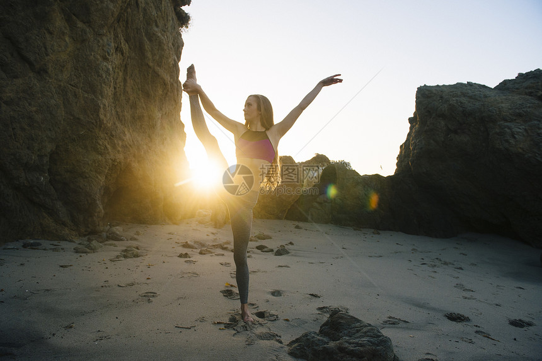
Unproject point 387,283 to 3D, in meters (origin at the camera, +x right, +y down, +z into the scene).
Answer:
(1.45, 1.28, 3.96)

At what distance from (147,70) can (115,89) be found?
107 centimetres

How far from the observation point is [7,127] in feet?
12.7

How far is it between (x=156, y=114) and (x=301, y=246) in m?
4.07

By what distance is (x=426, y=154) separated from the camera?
326 inches

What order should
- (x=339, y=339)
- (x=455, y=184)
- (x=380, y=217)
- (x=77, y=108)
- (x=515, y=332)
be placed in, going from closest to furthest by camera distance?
(x=339, y=339) → (x=515, y=332) → (x=77, y=108) → (x=455, y=184) → (x=380, y=217)

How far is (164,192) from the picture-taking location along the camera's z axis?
278 inches

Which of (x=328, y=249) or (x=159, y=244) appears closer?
(x=159, y=244)

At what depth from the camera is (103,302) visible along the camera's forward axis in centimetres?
260

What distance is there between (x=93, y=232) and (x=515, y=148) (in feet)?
26.7

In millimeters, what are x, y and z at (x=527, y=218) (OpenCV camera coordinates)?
(5530, 830, 6895)

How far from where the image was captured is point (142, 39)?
6.15 meters

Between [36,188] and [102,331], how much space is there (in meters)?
3.15

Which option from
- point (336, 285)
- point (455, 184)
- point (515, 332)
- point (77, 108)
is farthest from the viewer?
point (455, 184)

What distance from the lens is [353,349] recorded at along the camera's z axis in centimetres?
191

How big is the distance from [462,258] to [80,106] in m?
7.37

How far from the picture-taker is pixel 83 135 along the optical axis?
16.2 ft

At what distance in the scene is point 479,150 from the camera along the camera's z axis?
7.36 meters

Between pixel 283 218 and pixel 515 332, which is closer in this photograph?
pixel 515 332

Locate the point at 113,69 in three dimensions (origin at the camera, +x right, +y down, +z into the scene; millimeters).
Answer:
(-2641, -1863, 5363)

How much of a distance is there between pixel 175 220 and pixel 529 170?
25.0 feet

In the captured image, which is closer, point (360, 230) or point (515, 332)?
point (515, 332)

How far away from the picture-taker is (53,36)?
4.35 meters
